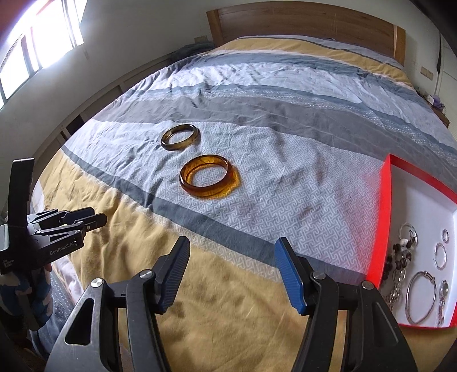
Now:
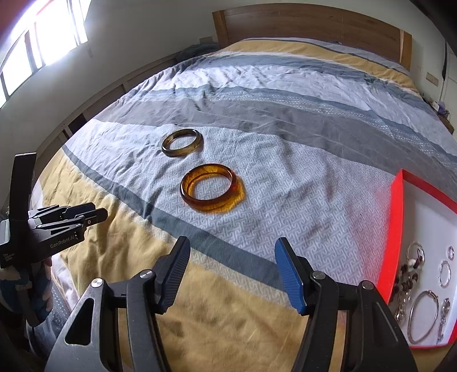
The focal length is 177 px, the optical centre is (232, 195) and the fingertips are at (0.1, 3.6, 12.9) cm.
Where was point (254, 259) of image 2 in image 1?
[250, 239]
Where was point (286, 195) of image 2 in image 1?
[278, 180]
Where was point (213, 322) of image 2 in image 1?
[212, 300]
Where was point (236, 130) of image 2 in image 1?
[231, 124]
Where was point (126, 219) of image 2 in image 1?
[128, 209]
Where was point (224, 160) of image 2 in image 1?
[220, 151]
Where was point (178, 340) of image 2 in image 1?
[179, 321]
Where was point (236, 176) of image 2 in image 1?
[232, 165]
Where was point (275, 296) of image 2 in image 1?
[271, 273]
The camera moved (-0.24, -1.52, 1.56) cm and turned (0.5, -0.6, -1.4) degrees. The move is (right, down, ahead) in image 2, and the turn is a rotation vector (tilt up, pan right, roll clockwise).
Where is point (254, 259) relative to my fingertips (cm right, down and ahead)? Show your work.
Same point in image 1: (250, 239)
Lens distortion: too large to triangulate
Estimated depth: about 16.8 cm
Right of the camera: about 2.2 cm
Down from the camera: about 6.5 cm
Offset = (right, down, depth) - fingertips = (2.2, 6.5, 16.8) - (0.1, 3.6, 12.9) = (2.1, 2.9, 3.9) cm
Would the fingertips close on that exact spot? no
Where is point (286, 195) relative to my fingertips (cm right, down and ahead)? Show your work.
Same point in image 1: (278, 180)
Lens distortion: small
With the camera's turn undone = (278, 180) rotated by (-0.5, 0.6, 1.4) degrees = (280, 183)
Disparity in y = 183 - 195 = -12 px
Pixels from centre = 183 - 195 = -12 px
Depth = (focal length * move down - pixels from centre * move ahead) / disparity = (177 * (-1.52) - (-12) * 1.56) / (-12) = (-269.04 - (-18.72)) / (-12) = -250.32 / (-12) = 20.9 cm
Right of the camera: about 6.5 cm
Down from the camera: about 0.0 cm
Offset = (right, down, depth) - fingertips = (6.5, 0.0, 20.9) - (0.1, 3.6, 12.9) = (6.4, -3.6, 8.0) cm
Would the fingertips close on that exact spot? no
